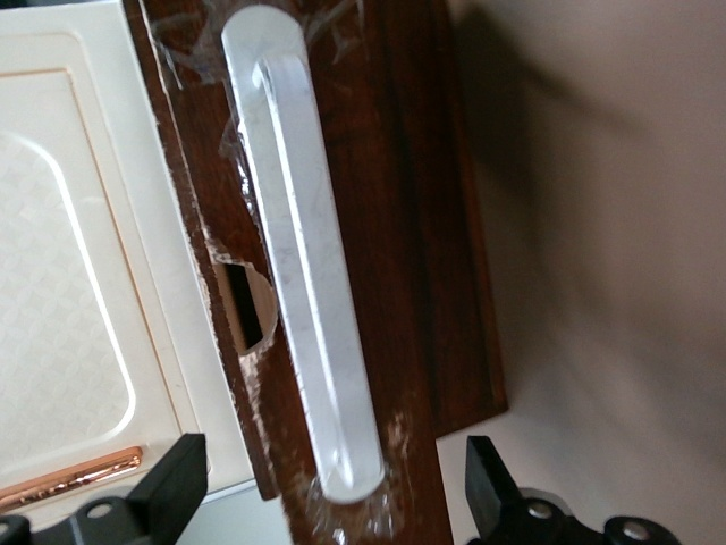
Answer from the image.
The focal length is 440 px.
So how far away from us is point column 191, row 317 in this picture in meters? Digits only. 0.300
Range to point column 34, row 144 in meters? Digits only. 0.262
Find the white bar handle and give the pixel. column 306, row 261
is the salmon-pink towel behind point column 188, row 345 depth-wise no salmon-pink towel in this image
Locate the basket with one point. no basket in this image
